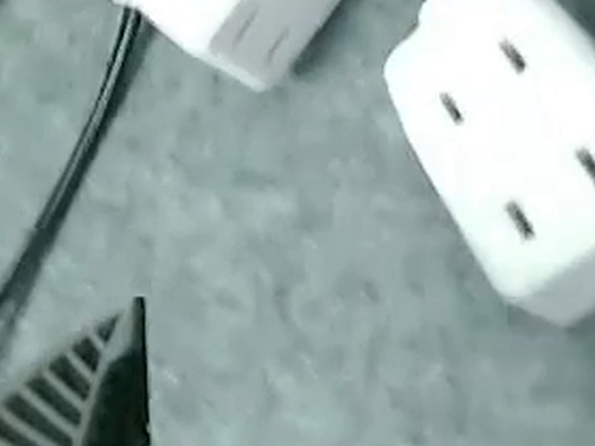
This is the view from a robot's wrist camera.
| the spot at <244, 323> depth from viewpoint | 189 millimeters |
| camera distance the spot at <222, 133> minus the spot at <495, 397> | 29 millimeters |
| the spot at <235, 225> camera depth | 193 millimeters |
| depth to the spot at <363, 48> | 181 millimeters |
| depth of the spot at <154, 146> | 207 millimeters |
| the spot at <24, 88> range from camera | 232 millimeters |
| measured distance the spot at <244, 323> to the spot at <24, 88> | 89 millimeters |
